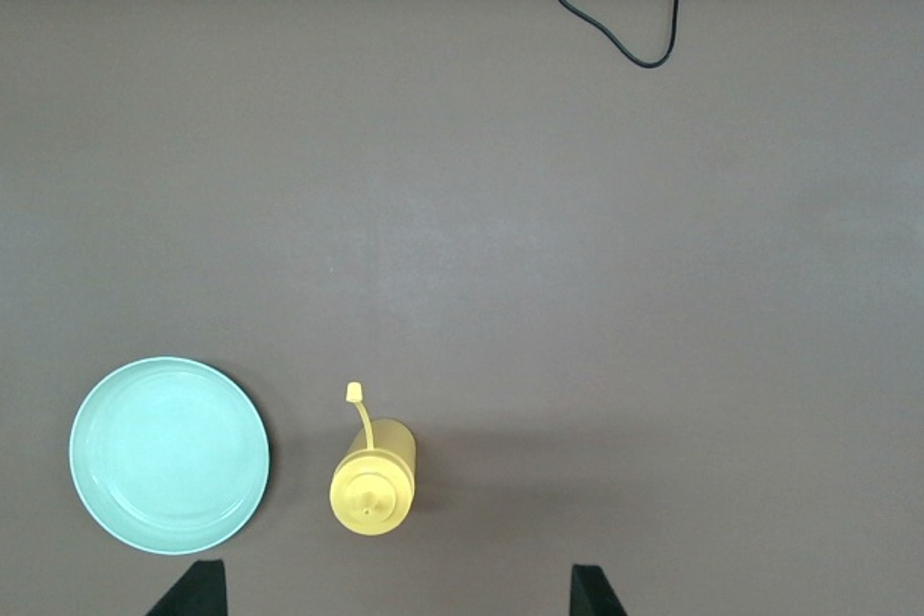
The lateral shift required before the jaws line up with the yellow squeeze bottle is 3.8 cm left.
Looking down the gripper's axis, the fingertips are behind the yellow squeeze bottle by 26.0 cm.
